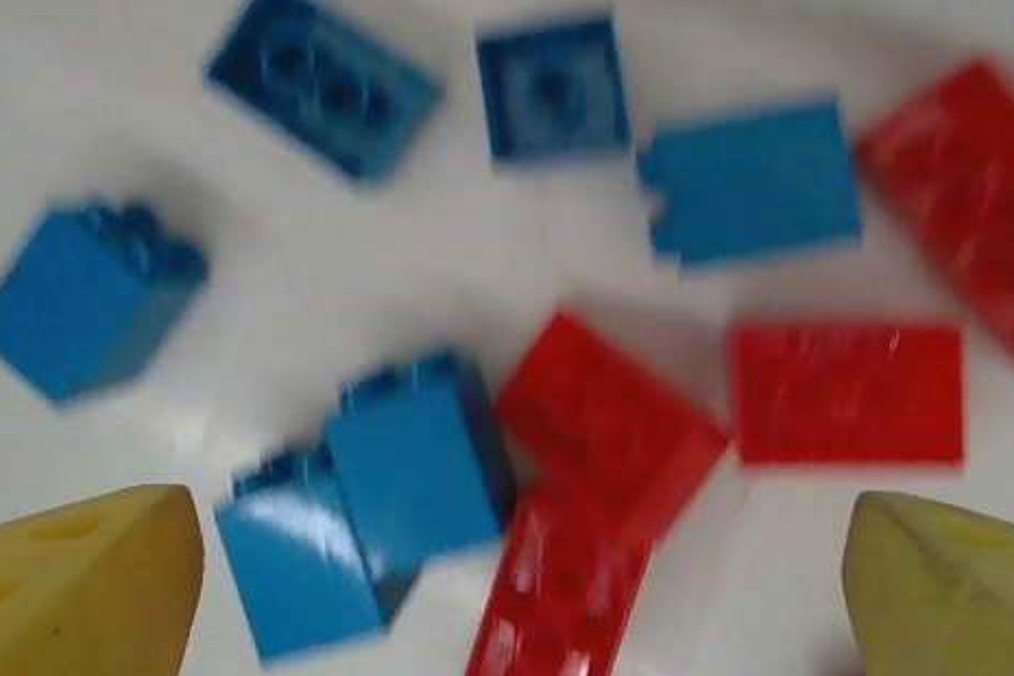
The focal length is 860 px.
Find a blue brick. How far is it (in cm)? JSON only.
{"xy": [339, 92], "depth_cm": 20.4}
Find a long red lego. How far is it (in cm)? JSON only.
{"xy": [829, 393], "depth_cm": 18.5}
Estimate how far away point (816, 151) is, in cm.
17.6
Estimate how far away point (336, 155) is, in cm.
20.2
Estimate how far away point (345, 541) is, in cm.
19.1
